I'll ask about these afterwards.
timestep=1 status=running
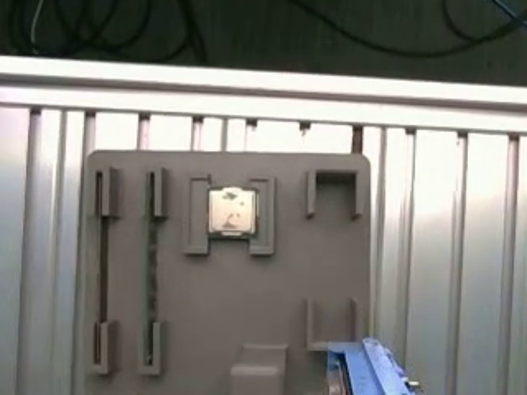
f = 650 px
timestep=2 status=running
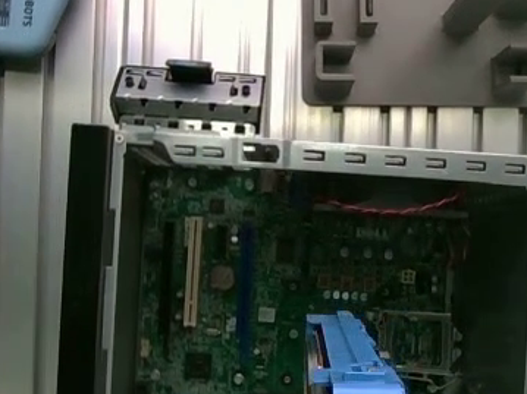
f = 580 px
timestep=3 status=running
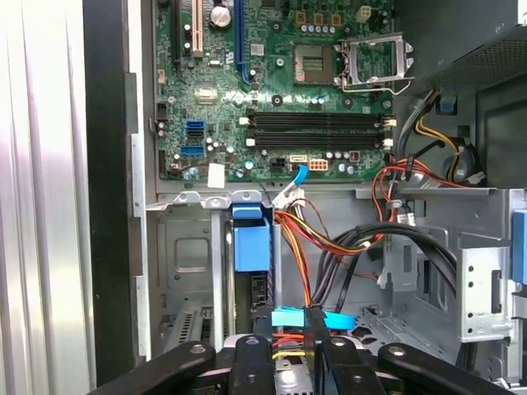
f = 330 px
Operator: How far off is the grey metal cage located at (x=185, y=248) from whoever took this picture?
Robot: 0.341 m
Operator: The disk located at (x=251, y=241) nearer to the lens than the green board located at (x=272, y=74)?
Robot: Yes
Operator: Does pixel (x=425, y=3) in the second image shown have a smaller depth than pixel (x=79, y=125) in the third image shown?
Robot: No
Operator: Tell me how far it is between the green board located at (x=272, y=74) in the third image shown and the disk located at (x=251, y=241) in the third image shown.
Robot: 0.208 m
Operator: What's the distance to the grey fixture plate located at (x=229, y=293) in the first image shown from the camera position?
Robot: 0.475 m
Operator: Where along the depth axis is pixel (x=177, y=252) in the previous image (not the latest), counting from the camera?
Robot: 0.461 m
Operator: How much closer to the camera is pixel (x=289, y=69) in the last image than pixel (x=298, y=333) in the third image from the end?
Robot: 0.137 m
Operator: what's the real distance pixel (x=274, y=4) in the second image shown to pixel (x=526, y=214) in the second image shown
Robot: 0.278 m
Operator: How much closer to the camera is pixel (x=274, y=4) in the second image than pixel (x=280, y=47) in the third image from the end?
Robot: 0.833 m
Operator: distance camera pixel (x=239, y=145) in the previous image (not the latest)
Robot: 0.312 m
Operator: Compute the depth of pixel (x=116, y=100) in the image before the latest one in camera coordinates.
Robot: 0.357 m
